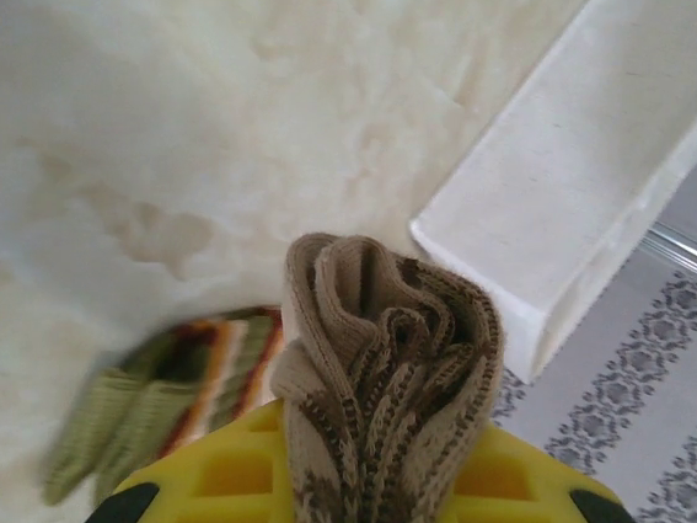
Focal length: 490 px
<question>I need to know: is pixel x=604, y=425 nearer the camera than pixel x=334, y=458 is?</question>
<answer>no</answer>
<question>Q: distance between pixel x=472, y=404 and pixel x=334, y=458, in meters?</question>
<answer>0.021 m</answer>
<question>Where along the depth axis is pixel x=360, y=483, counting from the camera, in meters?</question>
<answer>0.066 m</answer>
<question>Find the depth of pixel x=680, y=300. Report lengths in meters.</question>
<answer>0.724 m</answer>
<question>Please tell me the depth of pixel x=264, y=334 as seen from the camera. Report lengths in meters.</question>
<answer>0.252 m</answer>
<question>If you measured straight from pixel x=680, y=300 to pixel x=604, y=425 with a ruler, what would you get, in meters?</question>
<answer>0.228 m</answer>
